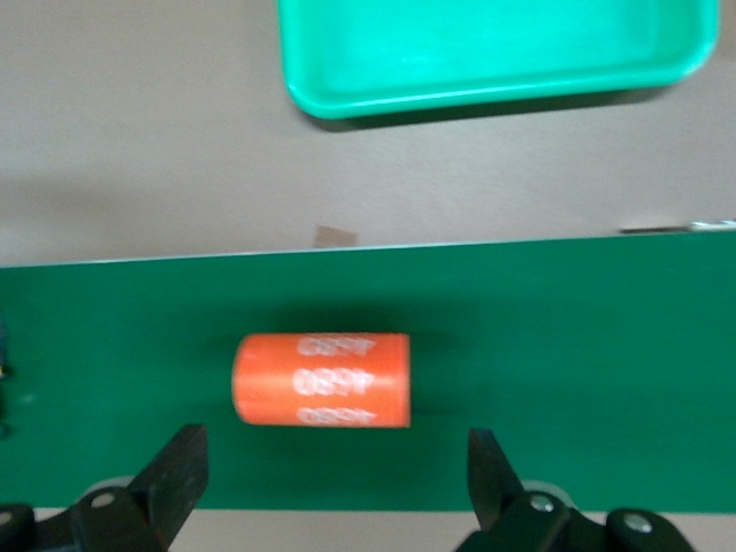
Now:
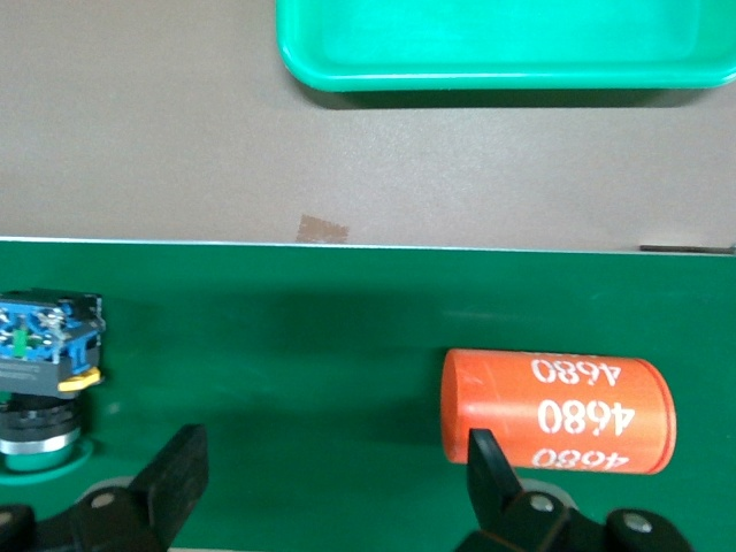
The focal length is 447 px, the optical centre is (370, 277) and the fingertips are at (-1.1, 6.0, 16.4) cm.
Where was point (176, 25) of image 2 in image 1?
[201, 74]
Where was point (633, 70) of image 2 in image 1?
[595, 76]
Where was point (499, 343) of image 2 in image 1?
[490, 327]
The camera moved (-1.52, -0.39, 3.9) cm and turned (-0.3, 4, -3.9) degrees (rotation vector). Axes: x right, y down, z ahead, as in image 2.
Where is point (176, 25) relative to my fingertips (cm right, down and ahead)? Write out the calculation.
Same point in image 1: (201, 74)
Lens distortion: small
Without the rotation = (201, 74) rotated by (0.3, -4, 3.9) degrees = (179, 53)
Parallax in y = 53 - 25 = 28 px
Pixels from centre = 53 - 277 = -224 px
Depth = (focal length * move down - pixels from centre * move ahead) / parallax = (447 * (-0.39) - (-224) * 3.9) / 28 = (-174.33 - (-873.6)) / 28 = 699.27 / 28 = 25.0 cm
Right of the camera ≈ -11.0 cm
Down from the camera ≈ -14.3 cm
From the fingertips = (right, down, depth) - fingertips = (-11.0, -14.3, 25.0) - (-1.1, 6.0, 16.4) = (-9.9, -20.3, 8.6) cm
Between the fingers? no
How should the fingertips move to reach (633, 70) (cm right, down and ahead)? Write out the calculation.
Same point in image 1: (595, 76)
Lens distortion: small
Without the rotation = (595, 76) rotated by (0.3, -4, 3.9) degrees = (570, 94)
Parallax in x = 570 - 633 = -63 px
Pixels from centre = 570 - 370 = 200 px
Depth = (focal length * move right - pixels from centre * move ahead) / parallax = (447 * (-1.52) - 200 * 3.9) / (-63) = (-679.44 - 780) / (-63) = -1459.44 / (-63) = 23.2 cm
Right of the camera ≈ 13.8 cm
Down from the camera ≈ -10.9 cm
From the fingertips = (right, down, depth) - fingertips = (13.8, -10.9, 23.2) - (-1.1, 6.0, 16.4) = (14.9, -16.9, 6.8) cm
Between the fingers? no
